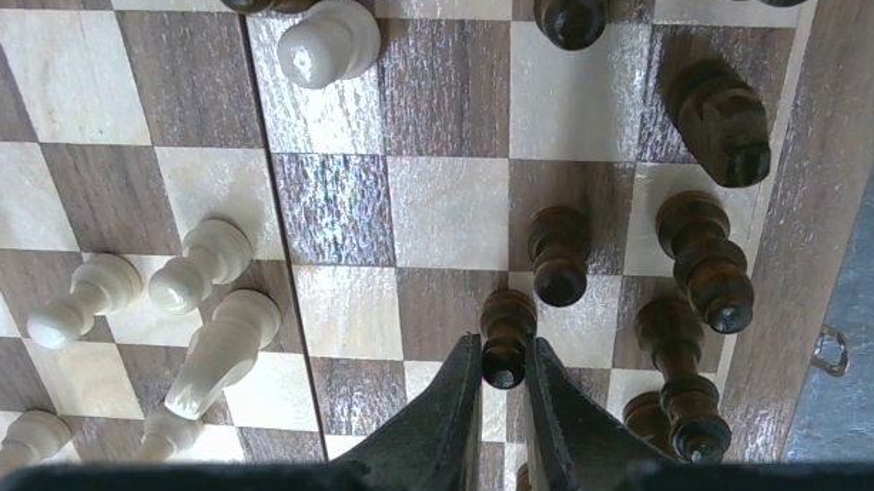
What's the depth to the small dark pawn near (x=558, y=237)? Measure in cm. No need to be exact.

About 15 centimeters

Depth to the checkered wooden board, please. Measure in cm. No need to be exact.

About 15 centimeters

